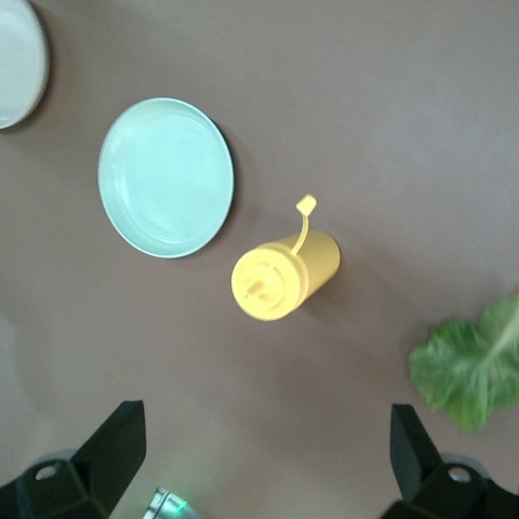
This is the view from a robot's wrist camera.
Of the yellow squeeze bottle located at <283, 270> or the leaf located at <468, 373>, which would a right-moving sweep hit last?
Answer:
the leaf
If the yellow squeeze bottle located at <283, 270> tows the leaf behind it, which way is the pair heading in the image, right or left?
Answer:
left
